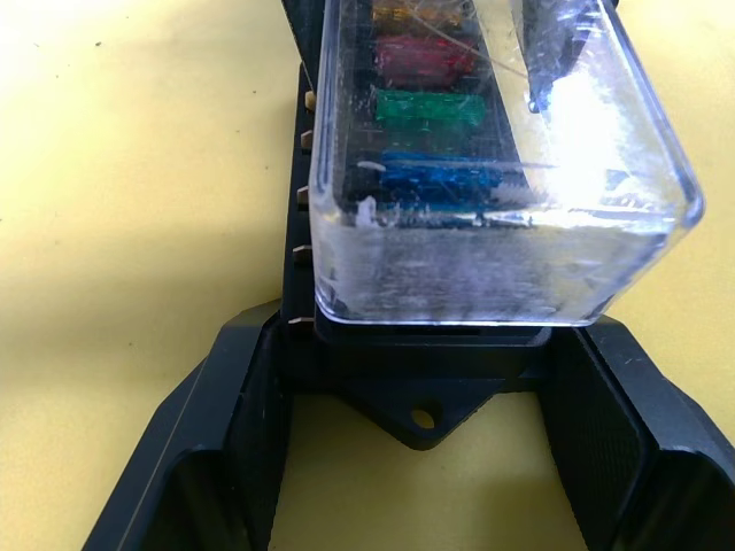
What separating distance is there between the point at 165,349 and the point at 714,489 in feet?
0.311

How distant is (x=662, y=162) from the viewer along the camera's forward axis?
0.192ft

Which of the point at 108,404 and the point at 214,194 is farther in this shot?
the point at 214,194

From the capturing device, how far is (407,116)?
0.065 metres

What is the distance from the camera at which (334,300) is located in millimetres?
65

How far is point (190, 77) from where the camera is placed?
0.487 ft

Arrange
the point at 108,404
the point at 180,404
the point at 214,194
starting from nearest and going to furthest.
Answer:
the point at 180,404 < the point at 108,404 < the point at 214,194

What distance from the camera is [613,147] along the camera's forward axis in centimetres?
6.0

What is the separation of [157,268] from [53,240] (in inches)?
1.15

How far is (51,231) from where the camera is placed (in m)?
0.112

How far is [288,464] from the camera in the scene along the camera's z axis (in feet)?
0.278

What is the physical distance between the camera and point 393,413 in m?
0.076

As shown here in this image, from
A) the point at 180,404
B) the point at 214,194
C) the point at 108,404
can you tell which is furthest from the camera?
the point at 214,194

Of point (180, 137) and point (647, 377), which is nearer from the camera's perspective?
point (647, 377)

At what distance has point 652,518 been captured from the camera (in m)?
0.060

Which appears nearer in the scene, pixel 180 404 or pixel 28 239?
pixel 180 404

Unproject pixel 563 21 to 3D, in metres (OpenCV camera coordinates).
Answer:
(0.032, -0.041, 0.073)

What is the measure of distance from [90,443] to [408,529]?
61mm

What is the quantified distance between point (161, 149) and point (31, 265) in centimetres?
4.6

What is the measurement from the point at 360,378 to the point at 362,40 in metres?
0.056

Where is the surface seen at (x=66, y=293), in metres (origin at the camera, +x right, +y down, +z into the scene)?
(-0.069, 0.004, 0.103)

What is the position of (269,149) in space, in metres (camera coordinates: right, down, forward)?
(-0.028, -0.035, 0.127)

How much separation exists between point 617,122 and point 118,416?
100mm
